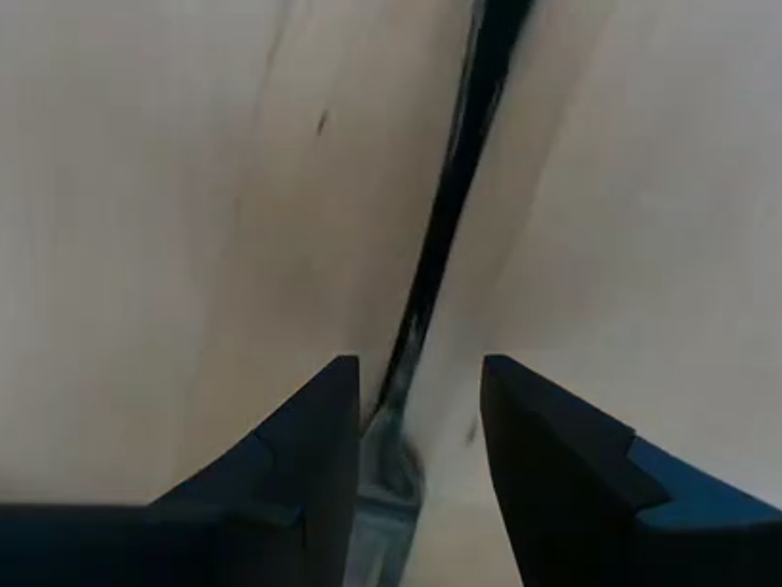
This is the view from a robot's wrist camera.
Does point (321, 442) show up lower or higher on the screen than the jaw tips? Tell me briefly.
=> In the camera image, point (321, 442) appears lower than the jaw tips.
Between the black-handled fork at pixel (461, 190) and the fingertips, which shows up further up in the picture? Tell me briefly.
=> In the picture, the black-handled fork at pixel (461, 190) appears further up.
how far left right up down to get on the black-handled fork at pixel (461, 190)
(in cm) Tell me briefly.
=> Move the gripper 0.7cm right and 3.3cm up.
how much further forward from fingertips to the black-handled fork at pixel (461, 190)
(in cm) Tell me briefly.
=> About 0.7cm along the axis.
